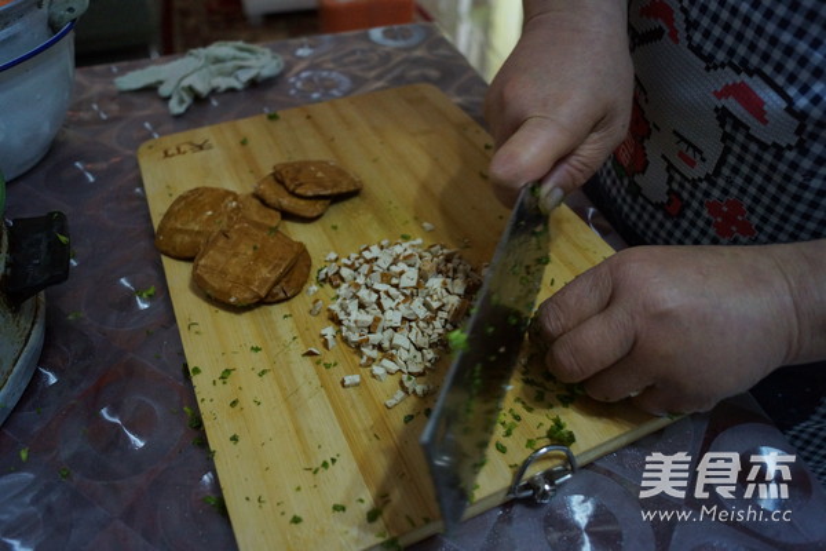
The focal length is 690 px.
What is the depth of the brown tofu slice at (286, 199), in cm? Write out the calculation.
Endpoints: (257, 184), (323, 214)
True size ≈ 5.6 cm
Size in the image = sqrt((323 - 257)^2 + (214 - 184)^2) = 72 px
Distance = focal length * true size / size in the image = 690 * 5.6 / 72 = 53.7 cm
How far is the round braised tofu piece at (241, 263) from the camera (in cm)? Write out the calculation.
Endpoints: (274, 228), (213, 301)
True size ≈ 6.5 cm
Size in the image = sqrt((274 - 213)^2 + (301 - 228)^2) = 95 px
Distance = focal length * true size / size in the image = 690 * 6.5 / 95 = 47.2 cm
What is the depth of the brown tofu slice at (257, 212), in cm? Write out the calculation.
Endpoints: (238, 197), (279, 224)
True size ≈ 3.7 cm
Size in the image = sqrt((279 - 238)^2 + (224 - 197)^2) = 49 px
Distance = focal length * true size / size in the image = 690 * 3.7 / 49 = 52.1 cm
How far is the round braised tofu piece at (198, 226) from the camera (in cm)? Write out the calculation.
Endpoints: (220, 188), (163, 254)
True size ≈ 6.5 cm
Size in the image = sqrt((220 - 163)^2 + (254 - 188)^2) = 87 px
Distance = focal length * true size / size in the image = 690 * 6.5 / 87 = 51.6 cm
